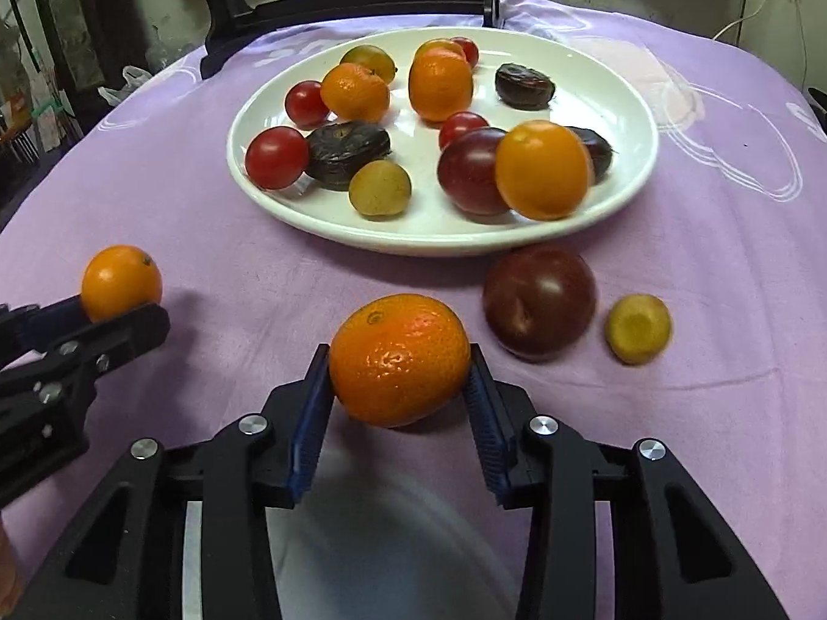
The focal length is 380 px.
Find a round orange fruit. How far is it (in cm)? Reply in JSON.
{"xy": [399, 354], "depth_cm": 9.9}
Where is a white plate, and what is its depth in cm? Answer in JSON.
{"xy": [596, 98], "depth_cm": 21.6}
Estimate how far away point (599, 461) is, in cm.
6.5
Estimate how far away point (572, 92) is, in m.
0.231
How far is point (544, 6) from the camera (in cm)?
37.3
